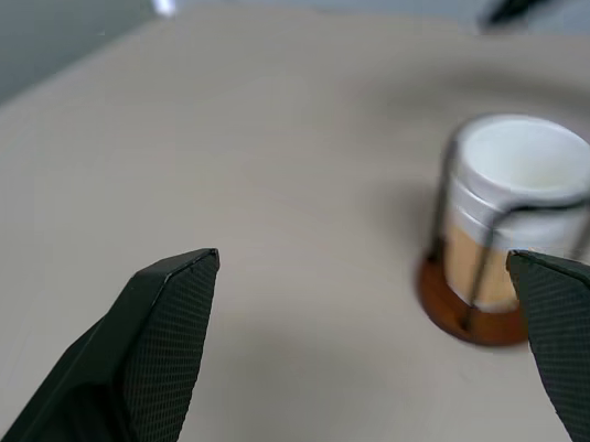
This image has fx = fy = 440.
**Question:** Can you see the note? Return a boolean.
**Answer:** False

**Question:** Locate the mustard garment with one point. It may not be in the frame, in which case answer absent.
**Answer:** absent

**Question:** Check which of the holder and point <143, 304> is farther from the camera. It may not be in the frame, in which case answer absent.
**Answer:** The holder.

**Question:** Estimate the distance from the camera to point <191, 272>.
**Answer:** Around 3.4 inches.

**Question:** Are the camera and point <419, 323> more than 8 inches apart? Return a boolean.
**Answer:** True

